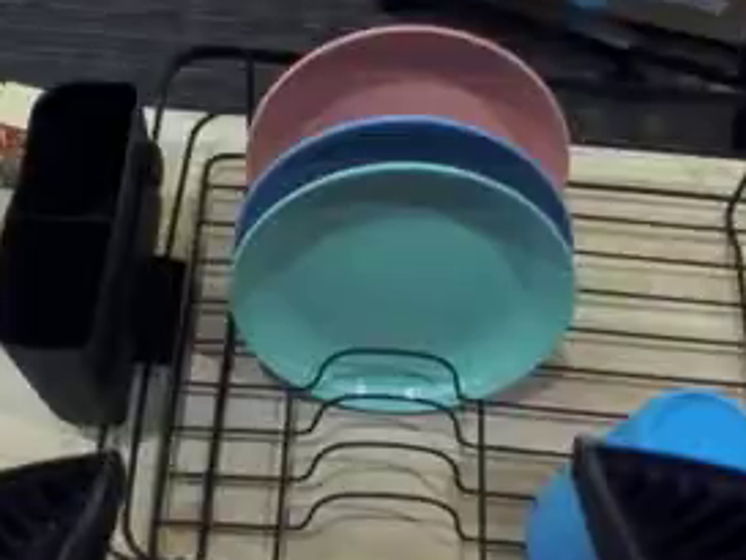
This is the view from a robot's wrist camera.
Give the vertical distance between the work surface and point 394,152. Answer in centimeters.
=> 15.2
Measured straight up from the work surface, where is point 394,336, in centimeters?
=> 4.0
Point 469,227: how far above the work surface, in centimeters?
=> 11.8
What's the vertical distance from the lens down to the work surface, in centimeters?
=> 52.7
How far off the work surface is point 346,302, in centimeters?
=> 6.3
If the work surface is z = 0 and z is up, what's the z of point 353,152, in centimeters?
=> 15.0
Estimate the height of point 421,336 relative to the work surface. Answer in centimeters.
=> 4.1
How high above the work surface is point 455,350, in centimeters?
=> 3.6
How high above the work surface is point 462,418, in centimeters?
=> 0.0
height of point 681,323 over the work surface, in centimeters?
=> 0.0
